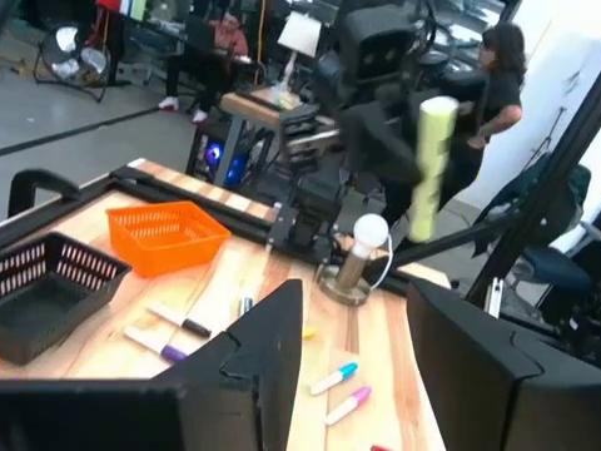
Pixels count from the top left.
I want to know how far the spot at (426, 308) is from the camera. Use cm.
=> 9.1 centimetres
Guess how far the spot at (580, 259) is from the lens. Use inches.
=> 100.8 inches
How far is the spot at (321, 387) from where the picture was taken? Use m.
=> 0.492 metres
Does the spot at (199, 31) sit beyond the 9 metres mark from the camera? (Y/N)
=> N
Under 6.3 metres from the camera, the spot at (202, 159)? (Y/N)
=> Y
